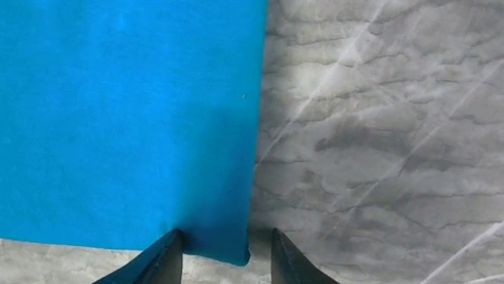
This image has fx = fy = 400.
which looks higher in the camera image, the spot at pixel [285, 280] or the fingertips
the fingertips
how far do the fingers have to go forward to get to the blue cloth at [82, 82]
0.019 m
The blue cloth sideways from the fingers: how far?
0.041 m to the left
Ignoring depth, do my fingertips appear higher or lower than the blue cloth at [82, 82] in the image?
lower
